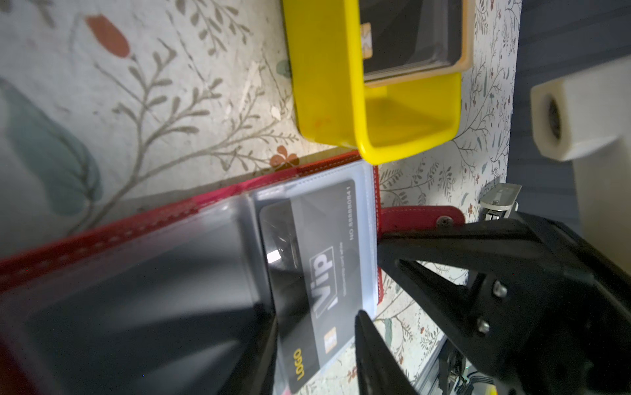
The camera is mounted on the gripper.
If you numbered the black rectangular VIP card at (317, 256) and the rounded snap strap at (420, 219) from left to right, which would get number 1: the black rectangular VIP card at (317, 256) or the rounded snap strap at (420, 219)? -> The black rectangular VIP card
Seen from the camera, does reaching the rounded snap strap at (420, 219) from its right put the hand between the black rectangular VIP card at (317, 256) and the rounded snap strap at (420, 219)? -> No
